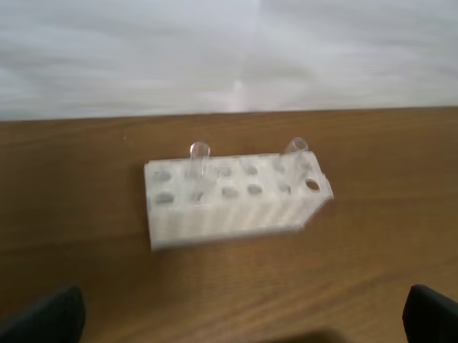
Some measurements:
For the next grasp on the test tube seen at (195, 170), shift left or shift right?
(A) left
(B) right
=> A
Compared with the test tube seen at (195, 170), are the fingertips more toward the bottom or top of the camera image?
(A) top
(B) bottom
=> B
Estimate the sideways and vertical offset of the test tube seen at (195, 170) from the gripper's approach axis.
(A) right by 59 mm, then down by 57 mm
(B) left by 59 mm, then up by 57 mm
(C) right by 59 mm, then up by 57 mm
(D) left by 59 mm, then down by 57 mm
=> D
